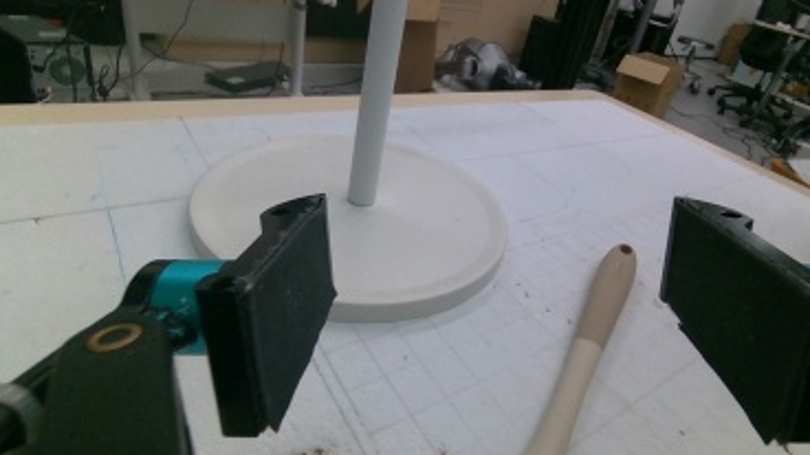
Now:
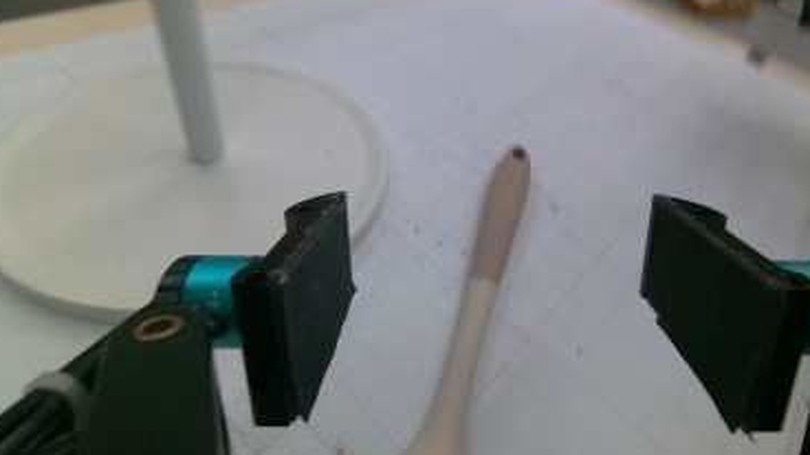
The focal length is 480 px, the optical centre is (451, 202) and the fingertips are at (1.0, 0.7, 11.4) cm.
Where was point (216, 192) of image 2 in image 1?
[365, 229]
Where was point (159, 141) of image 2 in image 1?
[327, 184]
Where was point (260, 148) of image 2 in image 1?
[403, 204]
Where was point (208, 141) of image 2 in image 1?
[365, 189]
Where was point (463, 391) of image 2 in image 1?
[564, 430]
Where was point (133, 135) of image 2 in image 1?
[307, 177]
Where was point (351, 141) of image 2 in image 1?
[475, 214]
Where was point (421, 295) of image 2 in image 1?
[528, 346]
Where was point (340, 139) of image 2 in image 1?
[466, 211]
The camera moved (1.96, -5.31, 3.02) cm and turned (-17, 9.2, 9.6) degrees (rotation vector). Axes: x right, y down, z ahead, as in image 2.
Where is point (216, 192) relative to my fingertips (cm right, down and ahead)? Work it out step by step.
Same point in image 1: (365, 229)
Lens distortion: small
With the camera's turn undone = (365, 229) rotated by (17, -9.2, -9.6) degrees = (273, 105)
Disparity in y = 105 − 192 = -87 px
Pixels from centre = 105 − 202 = -97 px
Depth = (focal length × move down − pixels from centre × move ahead) / disparity = (480 × (-5.31) − (-97) × 3.02) / (-87) = (-2548.8 − (-292.94)) / (-87) = -2255.86 / (-87) = 25.9 cm
Right of the camera = (x − centre x) × depth / focal length = (216 − 451) × 25.9 / 480 = -12.7 cm
Down from the camera = (y − centre y) × depth / focal length = (192 − 202) × 25.9 / 480 = -0.5 cm
Offset = (right, down, depth) − fingertips = (-12.7, -0.5, 25.9) − (1.0, 0.7, 11.4) = (-13.7, -1.2, 14.5) cm
Between the fingers? no
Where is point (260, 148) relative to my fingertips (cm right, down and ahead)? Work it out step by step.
Same point in image 1: (403, 204)
Lens distortion: small
With the camera's turn undone = (403, 204) rotated by (17, -9.2, -9.6) degrees = (308, 71)
Disparity in y = 71 − 148 = -77 px
Pixels from centre = 71 − 202 = -131 px
Depth = (focal length × move down − pixels from centre × move ahead) / disparity = (480 × (-5.31) − (-131) × 3.02) / (-77) = (-2548.8 − (-395.62)) / (-77) = -2153.18 / (-77) = 28.0 cm
Right of the camera = (x − centre x) × depth / focal length = (260 − 451) × 28.0 / 480 = -11.1 cm
Down from the camera = (y − centre y) × depth / focal length = (148 − 202) × 28.0 / 480 = -3.1 cm
Offset = (right, down, depth) − fingertips = (-11.1, -3.1, 28.0) − (1.0, 0.7, 11.4) = (-12.1, -3.8, 16.6) cm
Between the fingers? no
